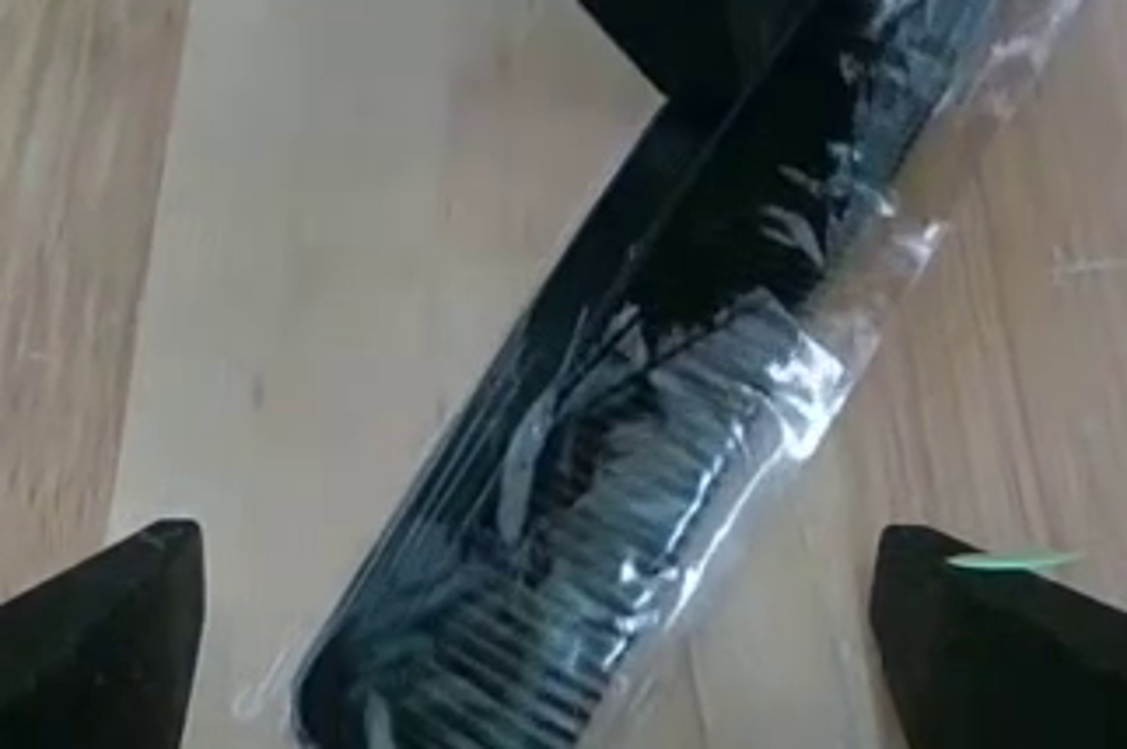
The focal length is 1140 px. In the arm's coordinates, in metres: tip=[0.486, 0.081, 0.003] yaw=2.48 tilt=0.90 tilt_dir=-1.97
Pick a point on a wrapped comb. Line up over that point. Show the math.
Wrapped comb: at (663, 456)
Going straight down, the gripper lands at: (572, 607)
Gap right in the image ≈ 0.012 m
Gap up in the image ≈ 0.016 m
Image right, in the arm's axes = (cos(yaw), sin(yaw)) = (cos(2.48), sin(2.48)) = (-0.789, 0.614)
Image up, in the arm's axes = (-sin(yaw), cos(yaw)) = (-0.614, -0.789)
Move = gap right × image right + gap up × image up = 0.012 × (-0.789, 0.614) + 0.016 × (-0.614, -0.789) = (-0.019, -0.005) m
Goal = tip + move = (0.486, 0.081) + (-0.019, -0.005) = (0.467, 0.076) m
Distance to move = √((-0.019)² + (-0.005)²) = 0.01965 m
Lined up before moving (within 0.02 m)? 0.01965 < 0.02, so yes
